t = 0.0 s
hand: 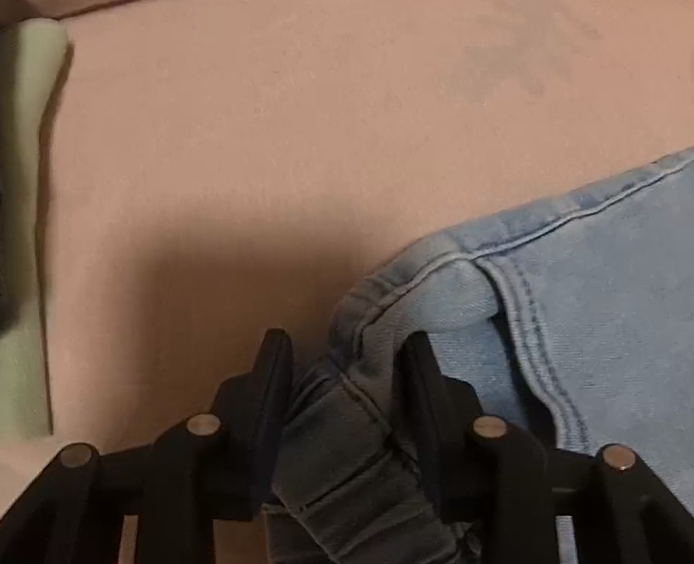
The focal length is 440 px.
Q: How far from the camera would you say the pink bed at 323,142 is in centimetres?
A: about 14.1 centimetres
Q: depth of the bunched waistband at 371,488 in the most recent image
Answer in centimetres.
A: about 9.9 centimetres
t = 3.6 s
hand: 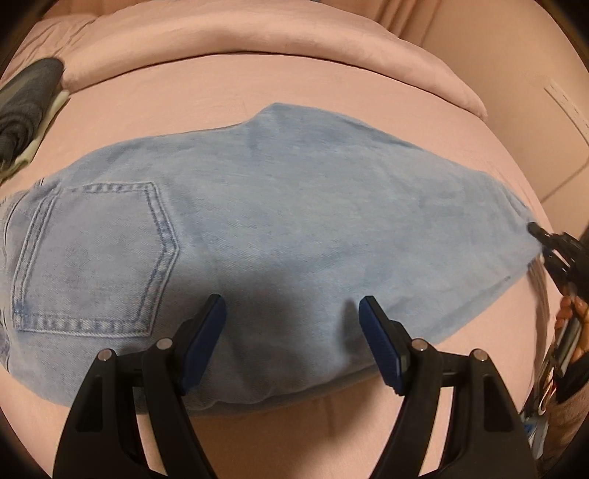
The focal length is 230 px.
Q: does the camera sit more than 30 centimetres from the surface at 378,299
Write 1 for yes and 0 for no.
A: 0
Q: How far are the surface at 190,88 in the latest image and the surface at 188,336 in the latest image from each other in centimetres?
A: about 28.0 centimetres
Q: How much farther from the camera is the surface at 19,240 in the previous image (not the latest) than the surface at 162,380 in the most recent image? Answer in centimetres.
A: 6.4 centimetres
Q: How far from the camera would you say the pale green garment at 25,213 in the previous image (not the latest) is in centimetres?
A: about 12.2 centimetres
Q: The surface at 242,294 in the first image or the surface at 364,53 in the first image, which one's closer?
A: the surface at 242,294 in the first image
